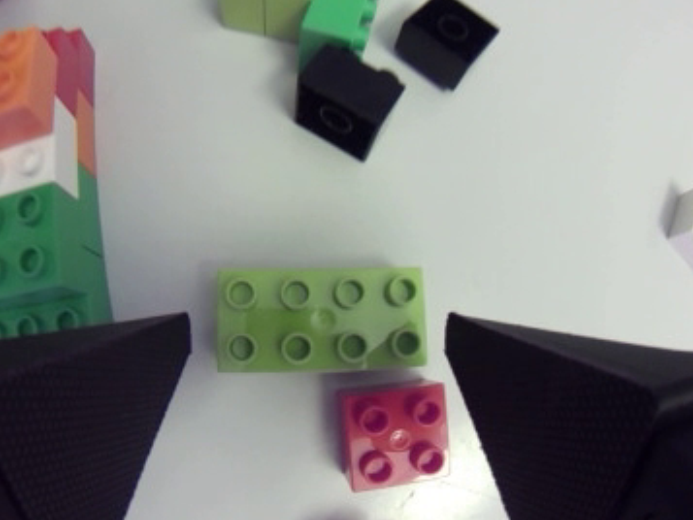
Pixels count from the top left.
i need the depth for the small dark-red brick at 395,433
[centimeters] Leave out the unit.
12.5
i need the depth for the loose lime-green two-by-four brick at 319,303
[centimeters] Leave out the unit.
13.0
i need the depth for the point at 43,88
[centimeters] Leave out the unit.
10.2
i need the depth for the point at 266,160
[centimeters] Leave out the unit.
15.7
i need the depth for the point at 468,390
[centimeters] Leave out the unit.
9.6
